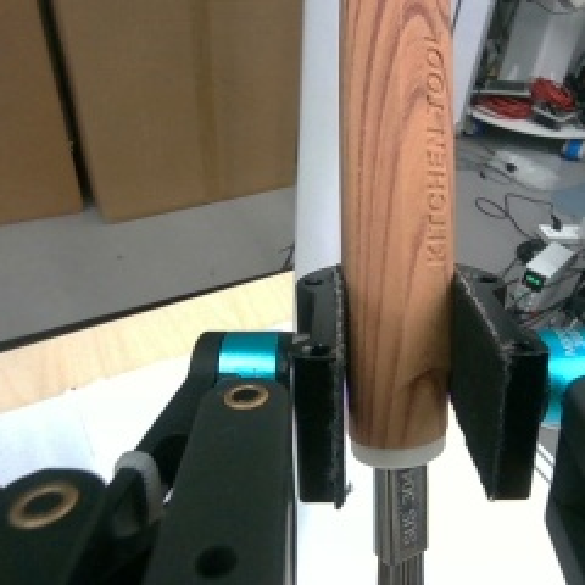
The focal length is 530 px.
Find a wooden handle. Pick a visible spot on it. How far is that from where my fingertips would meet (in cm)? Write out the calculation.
Where the fingertips would meet: pixel (382, 322), depth ≈ 11.2 cm
Wooden handle: pixel (396, 42), depth ≈ 9.0 cm
Forward = object depth - fingertip depth = 9.0 - 11.2 = -2.2 cm
Right of the fingertips ≈ 0.1 cm
Down from the fingertips ≈ -4.9 cm
Distance = √(forward² + right² + down²) = √((-2.2)² + 0.1² + (-4.9)²) = 5.4 cm
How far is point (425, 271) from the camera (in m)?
0.095
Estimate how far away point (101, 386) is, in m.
0.499
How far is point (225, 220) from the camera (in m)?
1.900
